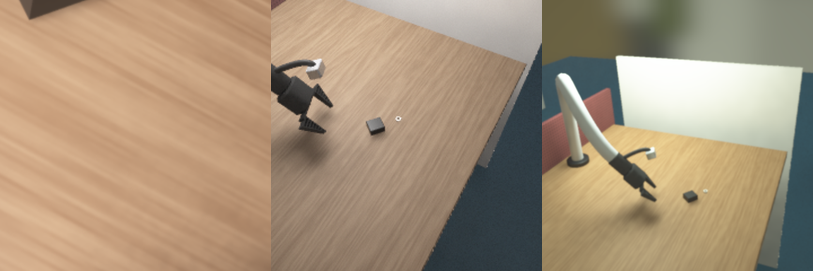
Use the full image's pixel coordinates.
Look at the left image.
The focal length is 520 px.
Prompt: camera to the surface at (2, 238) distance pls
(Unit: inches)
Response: 5.9 in

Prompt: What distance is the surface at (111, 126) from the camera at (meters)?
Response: 0.171 m

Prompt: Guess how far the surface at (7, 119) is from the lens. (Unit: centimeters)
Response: 16.2 cm

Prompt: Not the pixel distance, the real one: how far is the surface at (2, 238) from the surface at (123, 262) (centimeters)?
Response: 3.8 cm

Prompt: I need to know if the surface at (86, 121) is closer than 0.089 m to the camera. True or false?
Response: False

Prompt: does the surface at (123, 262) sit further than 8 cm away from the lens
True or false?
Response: True

